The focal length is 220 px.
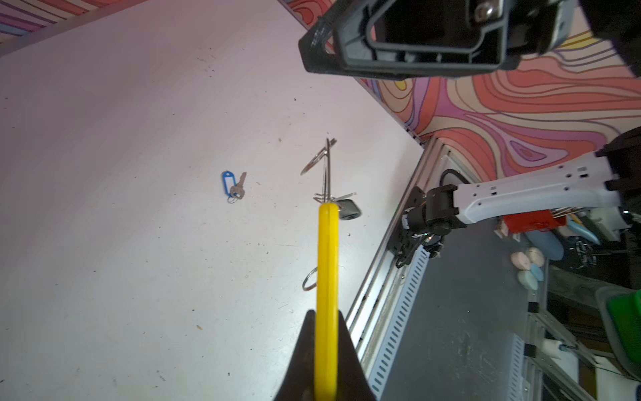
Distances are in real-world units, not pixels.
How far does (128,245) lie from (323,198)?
1.133 feet

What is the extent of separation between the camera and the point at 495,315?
603 millimetres

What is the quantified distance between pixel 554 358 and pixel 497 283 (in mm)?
248

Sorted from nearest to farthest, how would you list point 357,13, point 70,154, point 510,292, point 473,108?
1. point 357,13
2. point 70,154
3. point 473,108
4. point 510,292

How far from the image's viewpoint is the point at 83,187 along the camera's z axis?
13.55 inches

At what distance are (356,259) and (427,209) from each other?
7.20 inches

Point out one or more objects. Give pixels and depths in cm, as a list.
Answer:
- blue-tagged key (237,189): 43.3 cm
- yellow segment (328,264): 6.0 cm

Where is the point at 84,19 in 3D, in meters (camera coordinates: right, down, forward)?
(-0.444, -0.309, 0.419)

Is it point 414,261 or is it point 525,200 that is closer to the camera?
point 525,200

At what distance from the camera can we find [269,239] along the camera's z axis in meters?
0.433

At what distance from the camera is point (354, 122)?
60.5 centimetres

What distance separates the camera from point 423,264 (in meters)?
0.558

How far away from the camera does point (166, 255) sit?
1.185ft

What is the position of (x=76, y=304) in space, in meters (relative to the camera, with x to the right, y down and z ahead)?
(-0.336, 0.137, 0.306)

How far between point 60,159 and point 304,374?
49.6 cm

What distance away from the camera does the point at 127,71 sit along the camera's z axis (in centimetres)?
41.7

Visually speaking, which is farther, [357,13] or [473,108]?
[473,108]

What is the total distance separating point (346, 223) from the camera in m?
0.509
